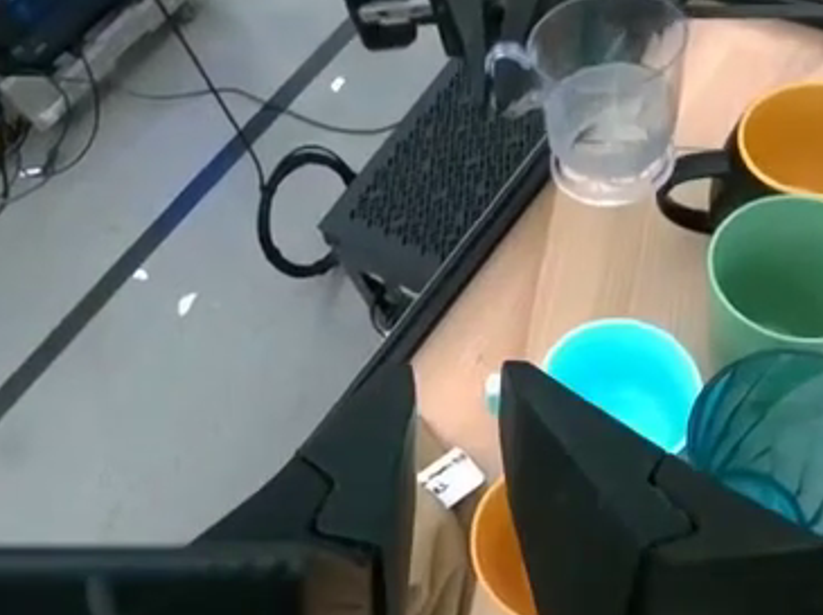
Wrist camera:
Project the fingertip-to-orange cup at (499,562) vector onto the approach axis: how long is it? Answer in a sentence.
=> Counting only the direction the gripper points, the orange cup at (499,562) is ahead of the jaw tips by 19.6 centimeters.
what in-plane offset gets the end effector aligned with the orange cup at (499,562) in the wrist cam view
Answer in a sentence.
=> In its own frame, the gripper should go toward the orange cup at (499,562) by 4.3 centimeters to the right and 20.5 centimeters down.
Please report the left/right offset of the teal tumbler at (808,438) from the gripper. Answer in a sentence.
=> The arm's lateral step to align the jaws with the teal tumbler at (808,438) is 19.3 centimeters to the right.
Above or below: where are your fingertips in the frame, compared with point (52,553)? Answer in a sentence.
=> The fingertips appear above point (52,553) in the frame.
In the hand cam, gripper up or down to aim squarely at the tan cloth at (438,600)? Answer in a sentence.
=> As shown by the wrist cam, the gripper reaches the tan cloth at (438,600) in aim by moving down.
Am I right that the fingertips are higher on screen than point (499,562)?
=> Yes.
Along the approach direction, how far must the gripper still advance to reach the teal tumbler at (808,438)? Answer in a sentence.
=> The approach depth from the fingertips to the teal tumbler at (808,438) is about 20.8 centimeters.
